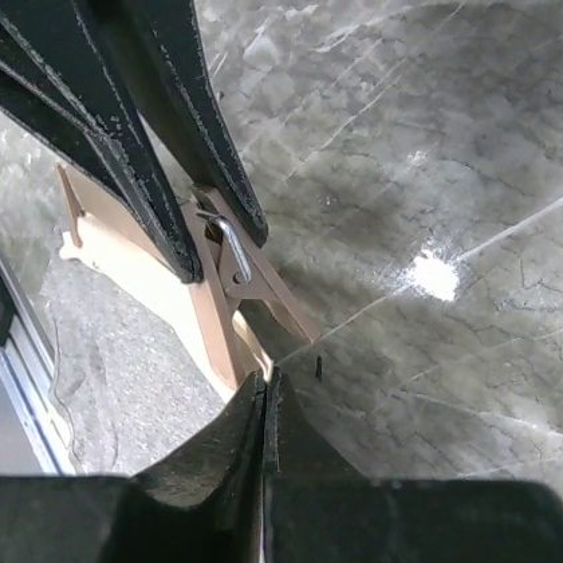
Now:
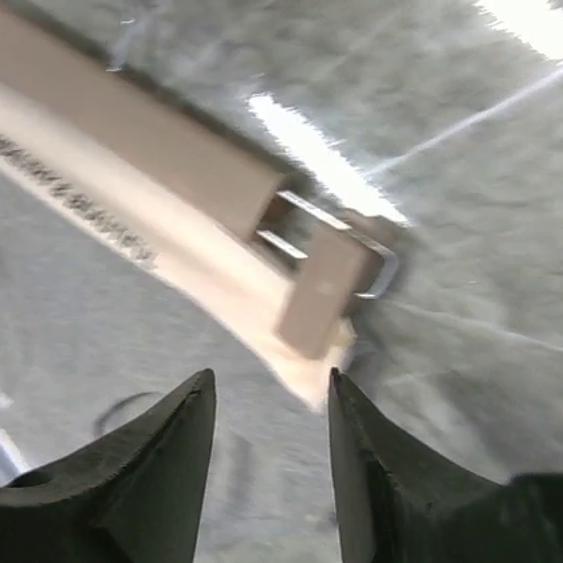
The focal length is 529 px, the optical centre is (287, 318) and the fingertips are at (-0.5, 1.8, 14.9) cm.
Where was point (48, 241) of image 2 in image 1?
[137, 352]
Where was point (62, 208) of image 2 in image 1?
[151, 325]
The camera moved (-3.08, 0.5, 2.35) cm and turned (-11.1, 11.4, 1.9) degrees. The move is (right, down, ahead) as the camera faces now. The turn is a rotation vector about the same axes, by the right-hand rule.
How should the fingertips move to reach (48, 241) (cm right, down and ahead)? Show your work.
Match in image 1: (137, 352)
Lens distortion: small
Corrected for the turn = (137, 352) rotated by (11.1, -11.4, -1.9) degrees = (13, 255)
Shift in x = 13 - 48 = -35 px
Pixels from centre = 13 - 287 = -274 px
Depth = (focal length * move right - pixels from centre * move ahead) / shift = (529 * (-3.08) - (-274) * 2.35) / (-35) = (-1629.32 - (-643.9)) / (-35) = -985.42 / (-35) = 28.2 cm
Right of the camera = (x - centre x) * depth / focal length = (48 - 287) * 28.2 / 529 = -12.7 cm
Down from the camera = (y - centre y) * depth / focal length = (241 - 318) * 28.2 / 529 = -4.1 cm
From the fingertips = (right, down, depth) - fingertips = (-12.7, -4.1, 28.2) - (-0.5, 1.8, 14.9) = (-12.2, -5.9, 13.3) cm
Would the fingertips close on that exact spot? no
